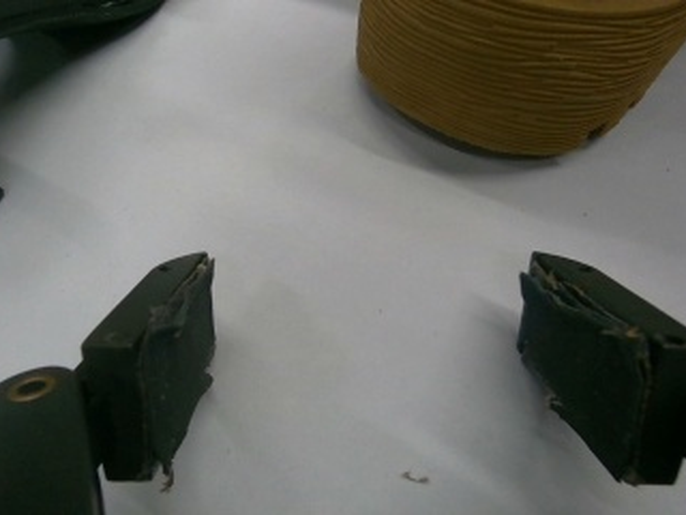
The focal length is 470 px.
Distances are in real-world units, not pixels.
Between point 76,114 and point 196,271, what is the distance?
101 millimetres

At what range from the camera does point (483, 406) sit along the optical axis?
9.9 centimetres

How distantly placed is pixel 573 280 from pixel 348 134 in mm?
84

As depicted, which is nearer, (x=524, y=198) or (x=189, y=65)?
(x=524, y=198)

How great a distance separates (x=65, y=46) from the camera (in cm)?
16.7

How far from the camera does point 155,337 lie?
63mm

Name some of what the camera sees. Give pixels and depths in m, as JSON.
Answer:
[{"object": "ribbed boot sole", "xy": [517, 69], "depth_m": 0.110}]

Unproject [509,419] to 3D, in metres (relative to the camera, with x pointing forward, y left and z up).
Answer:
(0.098, -0.034, -0.034)

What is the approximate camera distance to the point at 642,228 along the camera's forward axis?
0.125 m

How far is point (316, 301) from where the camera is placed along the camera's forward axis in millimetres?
112

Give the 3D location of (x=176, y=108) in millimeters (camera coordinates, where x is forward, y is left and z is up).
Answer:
(149, 54, 48)

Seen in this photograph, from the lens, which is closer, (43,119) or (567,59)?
(567,59)

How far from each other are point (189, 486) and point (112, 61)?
0.145m

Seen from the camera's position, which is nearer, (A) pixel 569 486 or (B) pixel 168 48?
(A) pixel 569 486

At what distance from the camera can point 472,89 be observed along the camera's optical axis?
11.6 centimetres

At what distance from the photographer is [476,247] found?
121mm

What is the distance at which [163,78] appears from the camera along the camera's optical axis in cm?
15.7

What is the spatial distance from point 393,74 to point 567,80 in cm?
4.4
